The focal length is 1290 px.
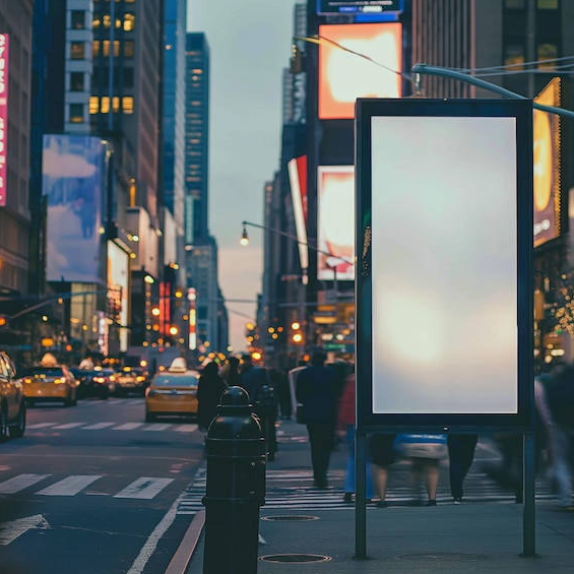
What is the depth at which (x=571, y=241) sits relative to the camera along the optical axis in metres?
60.9

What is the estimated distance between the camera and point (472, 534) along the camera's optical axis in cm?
1215

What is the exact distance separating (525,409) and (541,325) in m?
54.3

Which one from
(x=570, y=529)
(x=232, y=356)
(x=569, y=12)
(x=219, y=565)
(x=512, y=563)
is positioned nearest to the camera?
(x=219, y=565)

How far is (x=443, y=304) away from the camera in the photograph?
424 inches

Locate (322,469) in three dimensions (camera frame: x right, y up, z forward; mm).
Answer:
(500, -2574, 18159)

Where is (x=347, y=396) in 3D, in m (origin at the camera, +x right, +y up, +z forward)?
(0.79, -1.42, 16.76)

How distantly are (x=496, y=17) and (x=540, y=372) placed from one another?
51.8 meters

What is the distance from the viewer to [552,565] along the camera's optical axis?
10151mm

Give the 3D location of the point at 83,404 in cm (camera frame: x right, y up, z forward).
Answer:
(-879, -510, 5578)

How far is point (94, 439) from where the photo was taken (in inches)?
1123

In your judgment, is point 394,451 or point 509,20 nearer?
point 394,451

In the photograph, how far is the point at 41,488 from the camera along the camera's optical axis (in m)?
16.9

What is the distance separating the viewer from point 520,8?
233 ft

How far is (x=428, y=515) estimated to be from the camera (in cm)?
1378

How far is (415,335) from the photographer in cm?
1069

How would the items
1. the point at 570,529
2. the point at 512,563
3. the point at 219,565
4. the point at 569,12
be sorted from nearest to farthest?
1. the point at 219,565
2. the point at 512,563
3. the point at 570,529
4. the point at 569,12

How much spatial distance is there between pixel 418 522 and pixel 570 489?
2950mm

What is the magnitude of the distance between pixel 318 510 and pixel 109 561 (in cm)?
443

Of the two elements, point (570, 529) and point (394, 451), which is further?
point (394, 451)

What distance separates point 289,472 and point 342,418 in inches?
179

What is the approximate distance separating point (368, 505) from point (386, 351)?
5.35m

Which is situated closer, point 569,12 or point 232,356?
point 232,356
